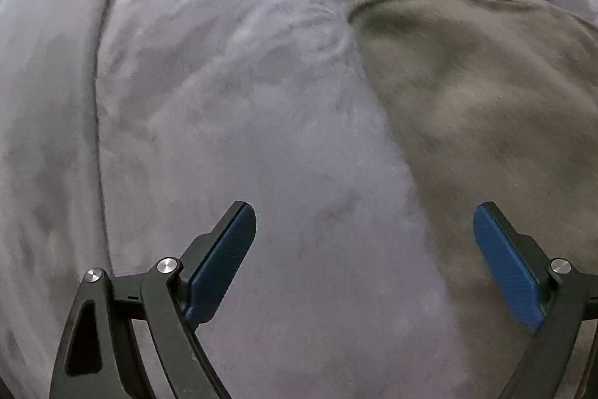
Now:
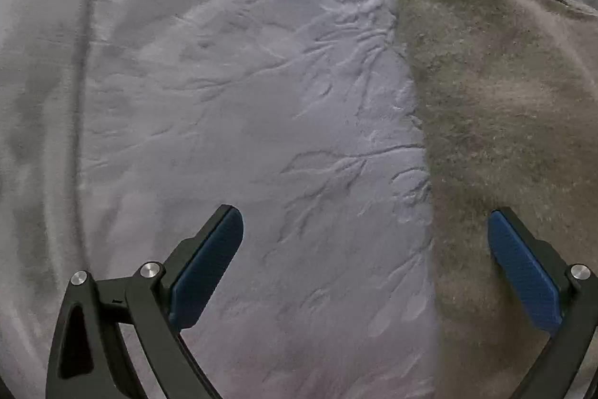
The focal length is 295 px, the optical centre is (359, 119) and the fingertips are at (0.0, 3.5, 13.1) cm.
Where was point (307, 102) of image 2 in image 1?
[303, 141]
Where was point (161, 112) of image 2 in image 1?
[176, 171]
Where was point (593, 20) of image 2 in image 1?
[540, 9]
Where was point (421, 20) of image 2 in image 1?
[377, 57]
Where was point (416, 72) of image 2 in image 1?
[382, 100]
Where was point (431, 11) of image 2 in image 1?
[383, 48]
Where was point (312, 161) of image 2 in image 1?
[315, 187]
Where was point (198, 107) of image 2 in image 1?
[208, 161]
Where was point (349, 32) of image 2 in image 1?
[327, 76]
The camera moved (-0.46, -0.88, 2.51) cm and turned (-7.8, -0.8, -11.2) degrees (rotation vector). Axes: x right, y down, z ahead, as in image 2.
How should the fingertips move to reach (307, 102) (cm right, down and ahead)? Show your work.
Match in image 1: (303, 141)
Lens distortion: small
Corrected for the turn = (303, 141) rotated by (7.8, 0.8, 11.2) degrees = (308, 90)
Parallax in y = 90 - 102 = -12 px
Pixels from centre = 90 - 119 = -29 px
Depth = (focal length * move down - pixels from centre * move ahead) / parallax = (295 * (-0.88) - (-29) * 2.51) / (-12) = (-259.6 - (-72.79)) / (-12) = -186.81 / (-12) = 15.6 cm
Right of the camera = (x - centre x) * depth / focal length = (307 - 359) * 15.6 / 295 = -2.7 cm
Down from the camera = (y - centre y) * depth / focal length = (102 - 119) * 15.6 / 295 = -0.9 cm
From the fingertips = (right, down, depth) - fingertips = (-2.7, -0.9, 15.6) - (0.0, 3.5, 13.1) = (-2.7, -4.4, 2.5) cm
Between the fingers? no
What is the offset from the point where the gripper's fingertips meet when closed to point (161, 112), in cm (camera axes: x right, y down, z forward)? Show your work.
Match in image 1: (176, 171)
Lens distortion: too large to triangulate
Estimated depth ≈ 14.3 cm
Right of the camera ≈ -11.5 cm
Down from the camera ≈ -0.4 cm
From the fingertips = (right, down, depth) - fingertips = (-11.5, -0.4, 14.3) - (0.0, 3.5, 13.1) = (-11.5, -3.9, 1.2) cm
Between the fingers? no
